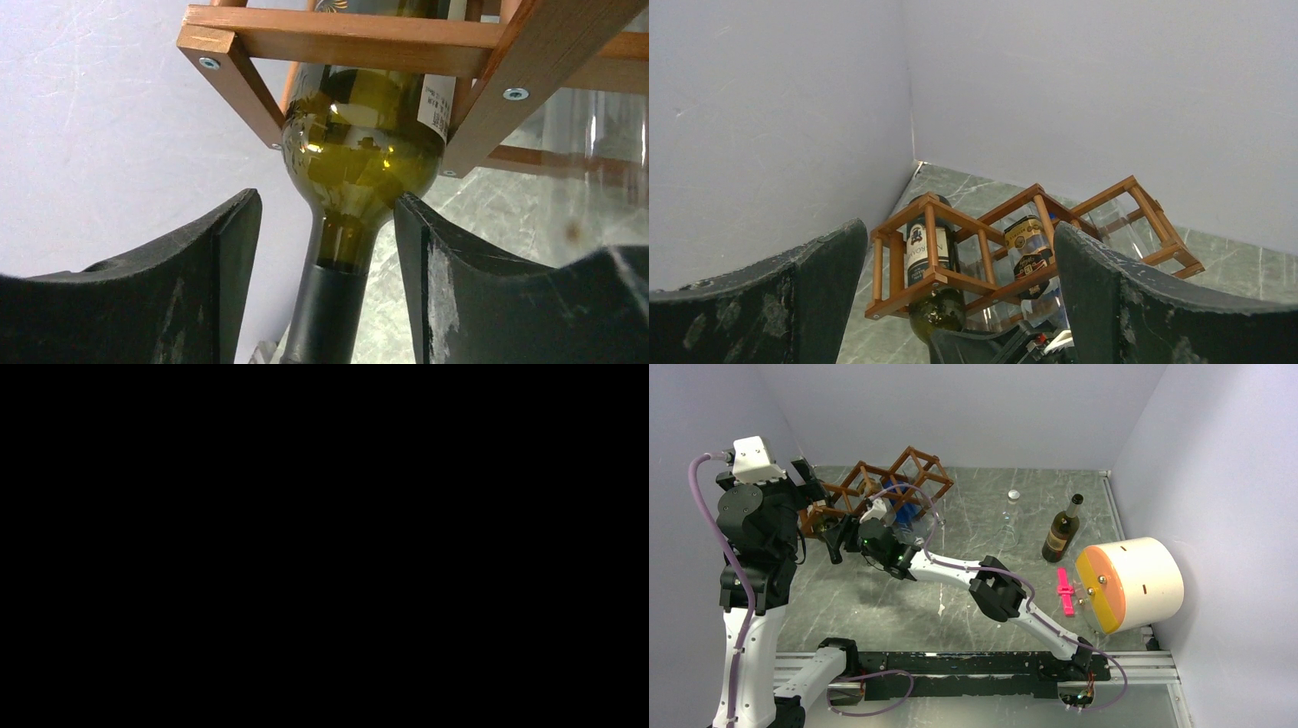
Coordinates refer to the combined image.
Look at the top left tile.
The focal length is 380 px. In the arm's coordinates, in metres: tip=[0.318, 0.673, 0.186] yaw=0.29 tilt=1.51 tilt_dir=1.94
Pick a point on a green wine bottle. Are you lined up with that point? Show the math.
Green wine bottle: at (361, 148)
Where the gripper would land if it went straight down: (344, 207)
Error right in the picture ≈ 0.018 m
Error up in the picture ≈ 0.016 m
Picture right, in the arm's axes = (cos(yaw), sin(yaw)) = (cos(0.29), sin(0.29)) = (0.958, 0.286)
Picture up, in the arm's axes = (-sin(yaw), cos(yaw)) = (-0.286, 0.958)
Move = error right × picture right + error up × picture up = 0.018 × (0.958, 0.286) + 0.016 × (-0.286, 0.958) = (0.013, 0.020) m
Goal = tip + move = (0.318, 0.673) + (0.013, 0.020) = (0.331, 0.693) m
Distance to move = √(0.013² + 0.020²) = 0.024 m
Lined up (within 0.02 m)? 0.024 ≥ 0.02, so no
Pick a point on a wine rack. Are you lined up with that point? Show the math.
Wine rack: at (340, 38)
Where the gripper would land if it went straight down: (344, 207)
Error right in the picture ≈ 0.047 m
Error up in the picture ≈ 0.031 m
Picture right, in the arm's axes = (cos(yaw), sin(yaw)) = (cos(0.29), sin(0.29)) = (0.958, 0.286)
Picture up, in the arm's axes = (-sin(yaw), cos(yaw)) = (-0.286, 0.958)
Move = error right × picture right + error up × picture up = 0.047 × (0.958, 0.286) + 0.031 × (-0.286, 0.958) = (0.036, 0.043) m
Goal = tip + move = (0.318, 0.673) + (0.036, 0.043) = (0.354, 0.716) m
Distance to move = √(0.036² + 0.043²) = 0.056 m
Lined up (within 0.02 m)? 0.056 ≥ 0.02, so no
